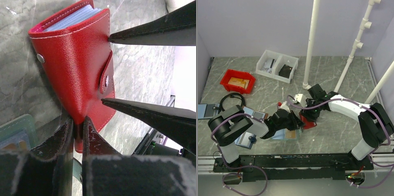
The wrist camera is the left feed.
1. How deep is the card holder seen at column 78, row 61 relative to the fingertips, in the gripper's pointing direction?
Looks like 1.0 centimeters.
